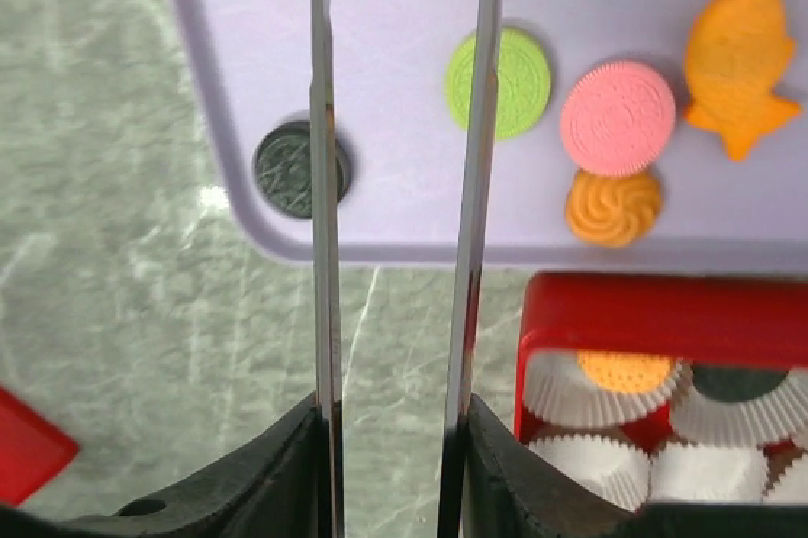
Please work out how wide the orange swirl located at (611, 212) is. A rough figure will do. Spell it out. four centimetres
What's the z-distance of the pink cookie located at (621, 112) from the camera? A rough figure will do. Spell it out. twenty-three centimetres
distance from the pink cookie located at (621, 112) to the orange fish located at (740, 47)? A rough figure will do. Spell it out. four centimetres
